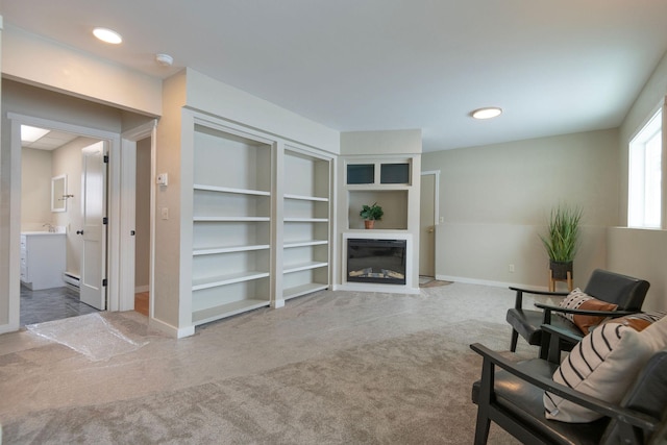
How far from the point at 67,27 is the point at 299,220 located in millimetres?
2878

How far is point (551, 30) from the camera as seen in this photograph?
7.29 ft

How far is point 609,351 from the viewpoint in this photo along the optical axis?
106 centimetres

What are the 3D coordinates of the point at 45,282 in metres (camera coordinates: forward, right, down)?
(4.82, -4.34, 0.91)

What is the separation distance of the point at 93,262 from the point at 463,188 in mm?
5688

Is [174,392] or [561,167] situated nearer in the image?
[174,392]

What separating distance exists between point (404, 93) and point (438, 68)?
1.88 ft

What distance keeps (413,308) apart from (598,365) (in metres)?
2.92

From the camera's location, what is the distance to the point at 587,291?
256 centimetres

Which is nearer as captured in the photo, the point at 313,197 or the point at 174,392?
the point at 174,392

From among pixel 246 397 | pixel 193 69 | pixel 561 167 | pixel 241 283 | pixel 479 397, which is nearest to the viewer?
pixel 479 397

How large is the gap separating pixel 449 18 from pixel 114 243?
397cm

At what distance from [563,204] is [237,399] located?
17.2 ft

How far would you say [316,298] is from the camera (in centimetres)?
439

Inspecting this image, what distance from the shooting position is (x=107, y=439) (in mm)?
1583

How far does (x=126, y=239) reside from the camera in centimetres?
371

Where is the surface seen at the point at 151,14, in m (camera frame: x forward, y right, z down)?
(2.10, -1.20, -1.37)

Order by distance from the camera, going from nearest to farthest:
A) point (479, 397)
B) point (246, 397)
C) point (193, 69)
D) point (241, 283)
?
point (479, 397) < point (246, 397) < point (193, 69) < point (241, 283)

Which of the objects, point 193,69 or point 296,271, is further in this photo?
point 296,271

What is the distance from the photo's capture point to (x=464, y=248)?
18.6 ft

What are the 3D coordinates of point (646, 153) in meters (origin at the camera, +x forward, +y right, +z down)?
(3.54, 3.46, -0.76)

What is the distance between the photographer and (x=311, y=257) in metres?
5.05

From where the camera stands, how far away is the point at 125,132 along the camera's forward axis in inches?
143
